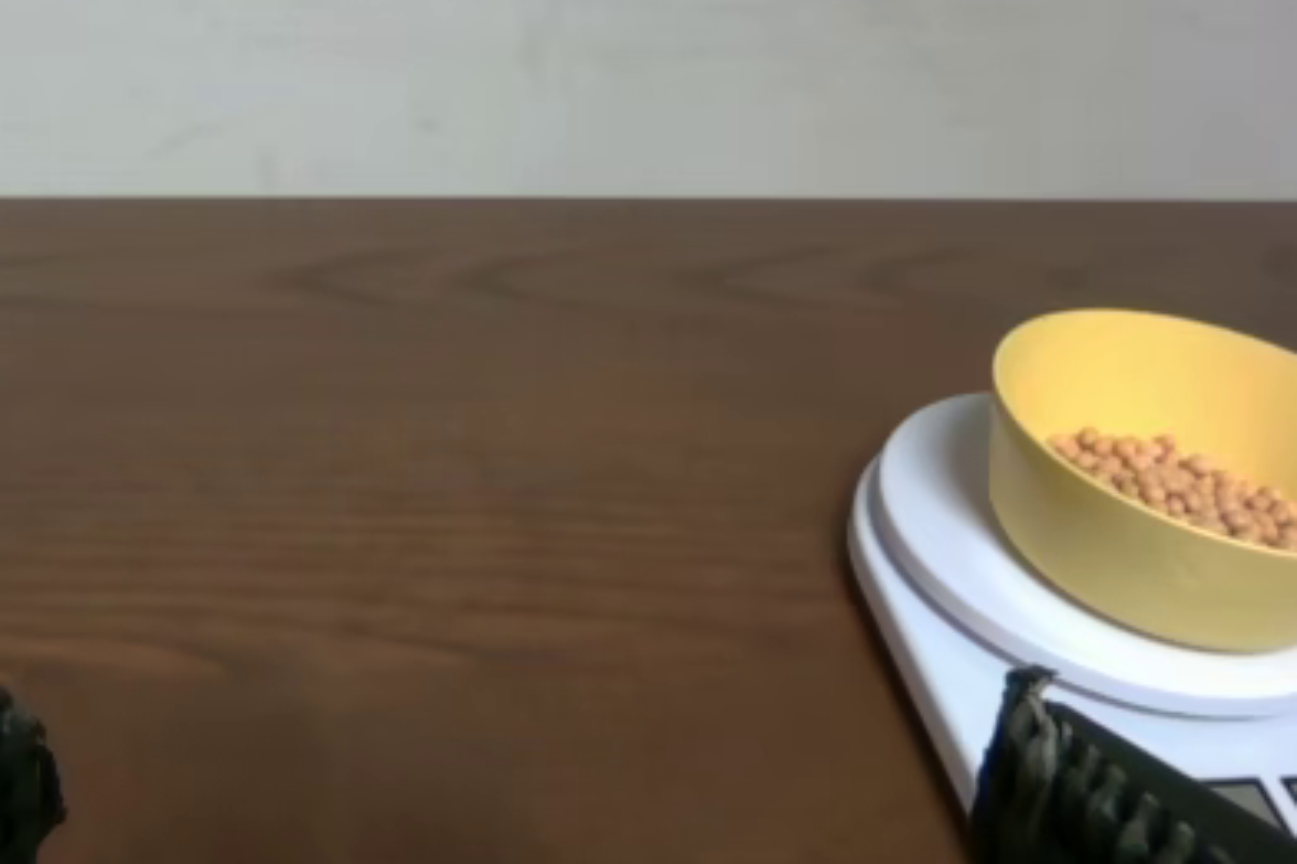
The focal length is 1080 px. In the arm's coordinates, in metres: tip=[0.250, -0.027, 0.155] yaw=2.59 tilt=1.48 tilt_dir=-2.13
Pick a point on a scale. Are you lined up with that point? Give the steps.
Scale: at (947, 580)
Spot straight below the gripper: below the image
Error right in the image: about 0.130 m
Error up in the image: about 0.170 m
Image right, in the arm's axes = (cos(yaw), sin(yaw)) = (cos(2.59), sin(2.59)) = (-0.852, 0.524)
Image up, in the arm's axes = (-sin(yaw), cos(yaw)) = (-0.524, -0.852)
Move = error right * image right + error up * image up = 0.130 * (-0.852, 0.524) + 0.170 * (-0.524, -0.852) = (-0.200, -0.077) m
New position = tip + move = (0.250, -0.027) + (-0.200, -0.077) = (0.050, -0.104) m
Length of the move = sqrt((-0.200)^2 + (-0.077)^2) = 0.214 m
Lined up (within 0.02 m)? 0.214 >= 0.02, so no
